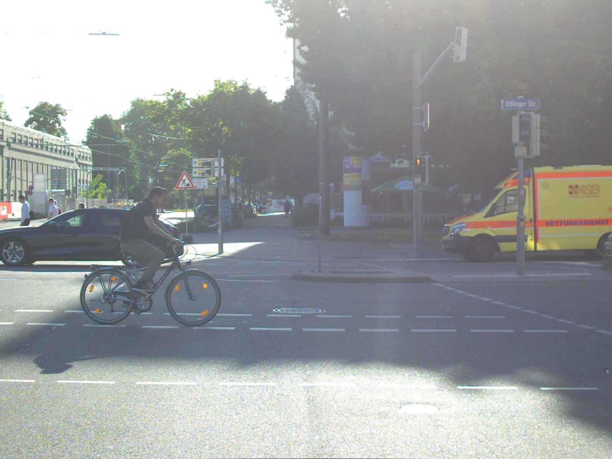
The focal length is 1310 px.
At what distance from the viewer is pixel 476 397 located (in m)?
11.0

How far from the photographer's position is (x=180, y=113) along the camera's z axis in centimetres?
7864

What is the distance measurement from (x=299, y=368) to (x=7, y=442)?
457cm

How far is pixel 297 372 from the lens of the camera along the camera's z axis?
1251cm

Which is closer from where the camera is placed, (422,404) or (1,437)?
(1,437)

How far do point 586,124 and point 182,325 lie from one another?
3020 centimetres

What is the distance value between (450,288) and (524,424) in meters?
13.4

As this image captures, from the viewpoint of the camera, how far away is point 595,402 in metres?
10.8

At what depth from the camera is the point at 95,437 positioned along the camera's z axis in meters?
8.81

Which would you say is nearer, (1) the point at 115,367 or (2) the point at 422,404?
(2) the point at 422,404

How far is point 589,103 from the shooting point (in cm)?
4259

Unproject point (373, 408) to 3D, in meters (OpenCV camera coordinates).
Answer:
(0.53, 1.40, 10.29)

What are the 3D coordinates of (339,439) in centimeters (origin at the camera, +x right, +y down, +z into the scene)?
(23, 141, 886)

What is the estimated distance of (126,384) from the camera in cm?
1148

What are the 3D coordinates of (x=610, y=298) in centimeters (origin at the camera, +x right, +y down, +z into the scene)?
(488, 109, 2105)

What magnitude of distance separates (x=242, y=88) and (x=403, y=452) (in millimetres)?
68075

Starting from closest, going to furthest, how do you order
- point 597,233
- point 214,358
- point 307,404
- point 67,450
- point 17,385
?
point 67,450 → point 307,404 → point 17,385 → point 214,358 → point 597,233

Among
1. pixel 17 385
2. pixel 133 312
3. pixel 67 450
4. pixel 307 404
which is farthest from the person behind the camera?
pixel 133 312

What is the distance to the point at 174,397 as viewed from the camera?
421 inches

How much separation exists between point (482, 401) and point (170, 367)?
3345 millimetres

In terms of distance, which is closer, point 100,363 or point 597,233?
point 100,363

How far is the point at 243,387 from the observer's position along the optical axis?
446 inches

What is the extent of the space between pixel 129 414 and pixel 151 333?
6.10 meters
